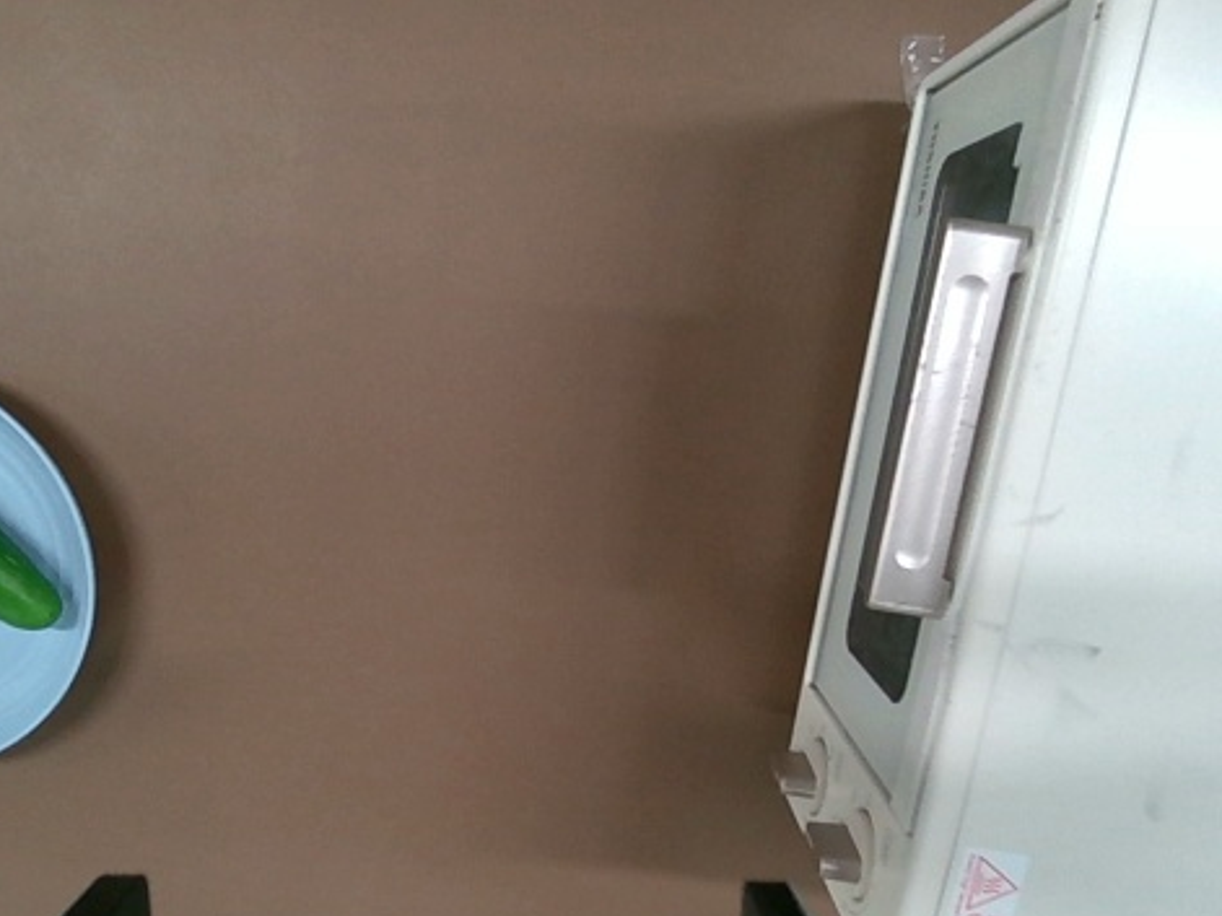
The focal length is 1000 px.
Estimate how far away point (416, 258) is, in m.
0.513
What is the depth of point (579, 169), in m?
0.503
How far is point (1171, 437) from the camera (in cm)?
31.5
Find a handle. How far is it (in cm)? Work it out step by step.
Location: (979, 258)
Edge pixels: (903, 614), (988, 224)
Size in the image = √((988 − 903)² + (614 − 224)²) = 399 px
Real size ≈ 13.3 cm
Distance from the camera = focal length × real size ÷ size in the image = 1000 × 13.3 ÷ 399 = 33.3 cm
